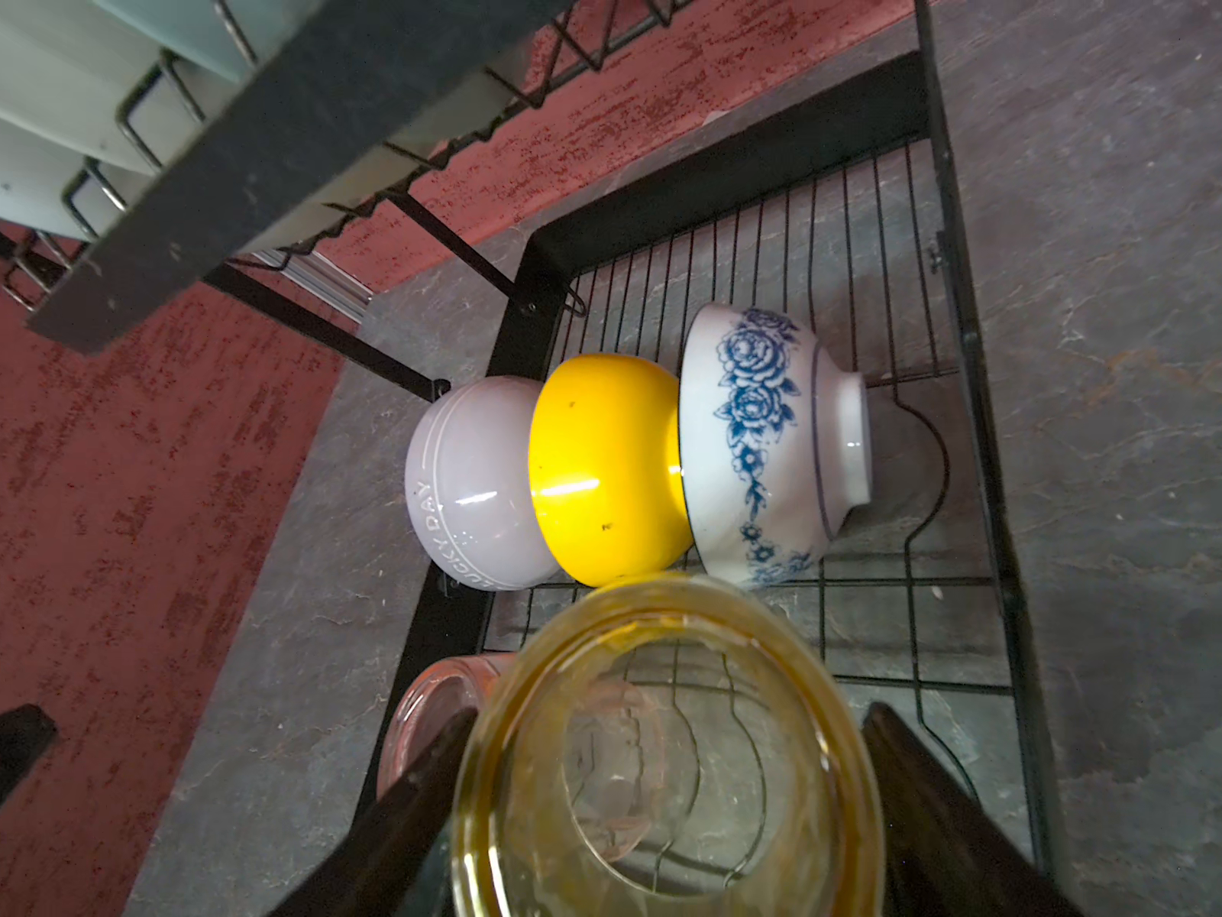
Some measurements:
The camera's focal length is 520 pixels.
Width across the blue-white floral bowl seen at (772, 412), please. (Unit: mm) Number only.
69

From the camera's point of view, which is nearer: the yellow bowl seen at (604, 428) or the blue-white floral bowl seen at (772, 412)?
blue-white floral bowl

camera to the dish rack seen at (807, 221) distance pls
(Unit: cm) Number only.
34.1

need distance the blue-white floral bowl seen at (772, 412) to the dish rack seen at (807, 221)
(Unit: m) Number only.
0.221

